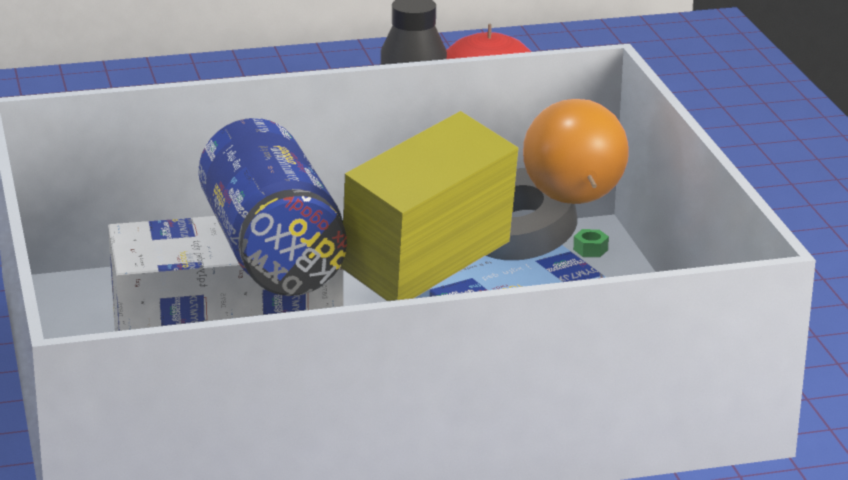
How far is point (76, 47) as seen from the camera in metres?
1.809

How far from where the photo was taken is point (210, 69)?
1672mm

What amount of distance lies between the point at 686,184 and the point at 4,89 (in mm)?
567

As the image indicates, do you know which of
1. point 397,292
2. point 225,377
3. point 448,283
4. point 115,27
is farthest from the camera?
point 115,27

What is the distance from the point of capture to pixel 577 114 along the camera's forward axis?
4.259ft

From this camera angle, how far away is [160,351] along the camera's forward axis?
3.551ft

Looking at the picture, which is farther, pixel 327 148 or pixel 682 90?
pixel 682 90

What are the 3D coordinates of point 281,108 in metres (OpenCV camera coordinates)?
(-0.087, -0.080, 1.365)

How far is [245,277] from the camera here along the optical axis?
124.8 centimetres

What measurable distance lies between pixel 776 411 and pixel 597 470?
0.333 feet

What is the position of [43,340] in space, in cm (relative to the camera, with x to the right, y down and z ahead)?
(-18.2, 4.8, 107.0)

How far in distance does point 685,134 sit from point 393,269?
234mm

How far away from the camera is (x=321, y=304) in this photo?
1265mm

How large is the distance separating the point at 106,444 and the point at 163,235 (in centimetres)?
20.2

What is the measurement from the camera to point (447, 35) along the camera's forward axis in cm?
173.7

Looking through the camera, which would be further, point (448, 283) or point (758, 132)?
point (758, 132)

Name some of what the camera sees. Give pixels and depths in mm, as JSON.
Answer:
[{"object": "nut", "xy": [591, 243], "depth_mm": 1398}, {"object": "jar", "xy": [272, 207], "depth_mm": 1157}]

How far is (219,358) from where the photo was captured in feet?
3.583
